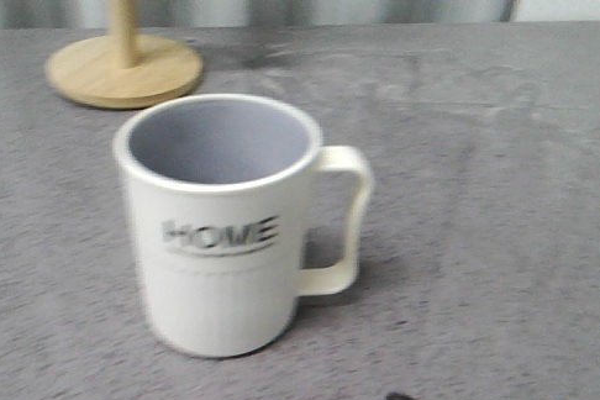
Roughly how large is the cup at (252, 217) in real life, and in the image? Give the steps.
Real size ≈ 11.6 cm
Endpoints: (229, 94), (276, 337)
Apparent size = √((276 − 229)² + (337 − 94)²) = 248 px
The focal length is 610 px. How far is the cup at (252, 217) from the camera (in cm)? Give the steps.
Distance = focal length × real size / apparent size = 610 × 11.6 / 248 = 28.5 cm
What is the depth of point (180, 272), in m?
0.252
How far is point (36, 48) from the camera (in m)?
0.576
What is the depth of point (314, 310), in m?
0.313
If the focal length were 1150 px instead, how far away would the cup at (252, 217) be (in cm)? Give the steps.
Distance = focal length × real size / apparent size = 1150 × 11.6 / 248 = 53.8 cm
